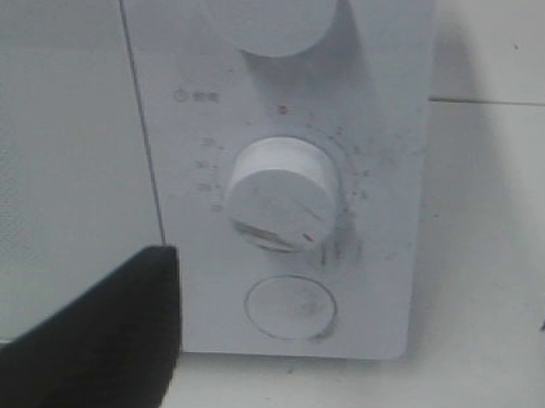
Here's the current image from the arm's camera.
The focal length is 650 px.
Find the true width of the round button. Use metres.
Answer:
0.036 m
